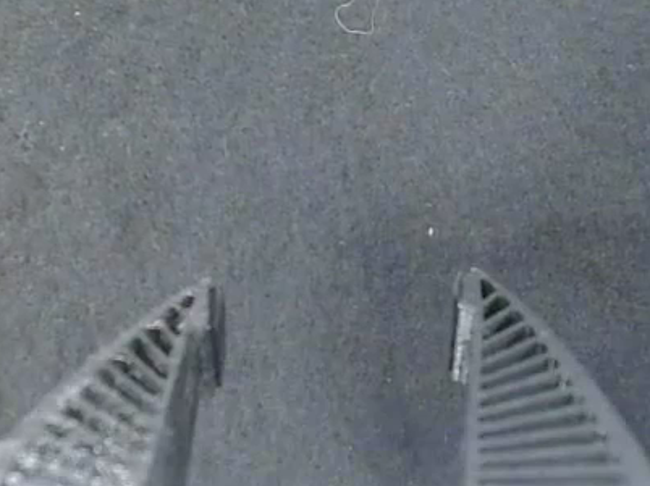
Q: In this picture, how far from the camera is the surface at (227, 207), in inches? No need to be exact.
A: 7
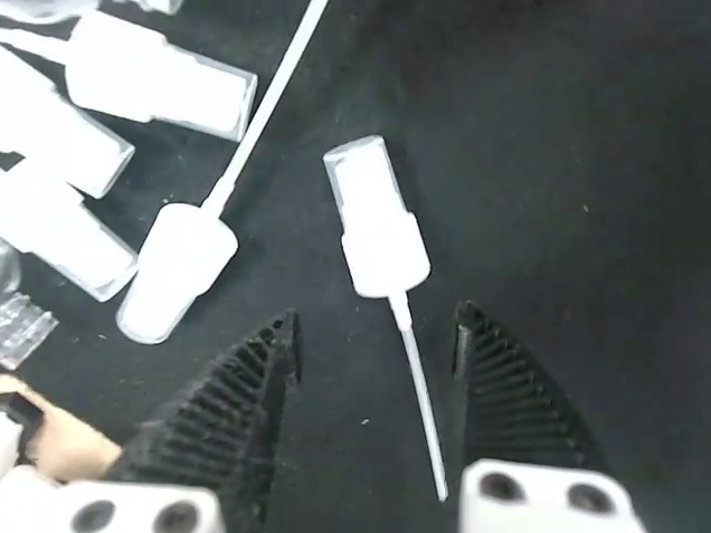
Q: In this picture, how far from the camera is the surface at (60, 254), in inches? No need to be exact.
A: 6
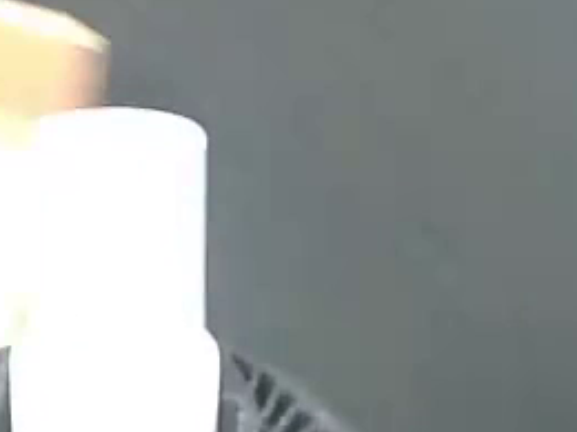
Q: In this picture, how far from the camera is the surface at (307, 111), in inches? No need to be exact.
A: 14
